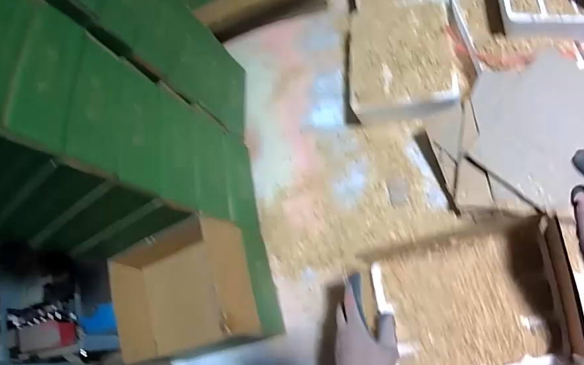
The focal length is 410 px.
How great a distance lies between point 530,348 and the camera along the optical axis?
411 millimetres

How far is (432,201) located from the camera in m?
0.63

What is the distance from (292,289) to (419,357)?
279mm

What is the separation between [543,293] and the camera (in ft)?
1.42

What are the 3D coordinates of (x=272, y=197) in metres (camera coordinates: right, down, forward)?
(-0.037, 0.027, 0.762)

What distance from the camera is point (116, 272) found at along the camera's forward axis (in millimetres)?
662

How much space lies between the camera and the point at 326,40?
0.83m

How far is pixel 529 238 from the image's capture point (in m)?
0.46

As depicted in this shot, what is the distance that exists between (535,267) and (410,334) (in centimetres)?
18.8

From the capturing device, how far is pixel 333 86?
791mm

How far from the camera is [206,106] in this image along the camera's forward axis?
718 mm

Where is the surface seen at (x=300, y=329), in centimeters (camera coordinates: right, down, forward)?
(0.8, 24.7, 66.7)

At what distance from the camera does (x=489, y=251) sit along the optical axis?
1.529ft

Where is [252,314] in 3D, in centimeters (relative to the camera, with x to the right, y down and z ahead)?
(-6.7, 19.7, 60.4)

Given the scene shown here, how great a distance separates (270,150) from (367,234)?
262 millimetres
